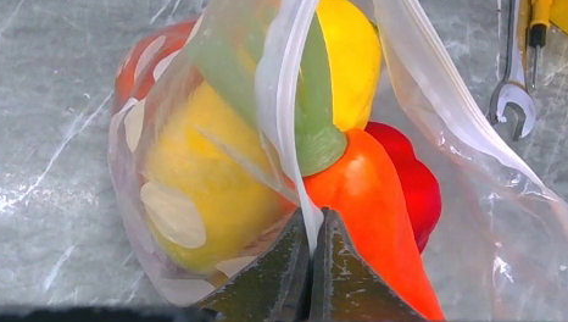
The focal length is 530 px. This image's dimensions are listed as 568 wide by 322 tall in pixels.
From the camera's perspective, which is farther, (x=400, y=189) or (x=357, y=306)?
(x=400, y=189)

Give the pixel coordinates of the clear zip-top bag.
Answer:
[491, 184]

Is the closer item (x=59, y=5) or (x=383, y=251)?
(x=383, y=251)

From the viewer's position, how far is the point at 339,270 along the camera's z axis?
3.78 inches

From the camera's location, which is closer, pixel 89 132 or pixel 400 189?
pixel 400 189

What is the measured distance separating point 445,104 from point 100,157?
0.228 m

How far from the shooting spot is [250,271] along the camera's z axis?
9.7 cm

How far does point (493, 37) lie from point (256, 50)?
1.243 feet

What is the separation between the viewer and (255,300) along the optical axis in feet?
0.274

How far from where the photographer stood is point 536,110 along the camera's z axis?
46.1 cm

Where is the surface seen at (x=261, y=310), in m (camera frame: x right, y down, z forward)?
(-0.003, 0.022, 0.079)

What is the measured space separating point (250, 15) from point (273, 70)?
23 millimetres

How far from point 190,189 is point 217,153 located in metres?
0.020

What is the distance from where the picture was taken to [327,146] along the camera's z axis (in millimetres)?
162

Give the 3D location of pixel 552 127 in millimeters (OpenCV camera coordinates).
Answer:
(250, -31, 464)

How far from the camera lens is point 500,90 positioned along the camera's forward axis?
44.0 centimetres

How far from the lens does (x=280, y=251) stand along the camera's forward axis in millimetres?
107

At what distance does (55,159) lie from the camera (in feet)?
1.052
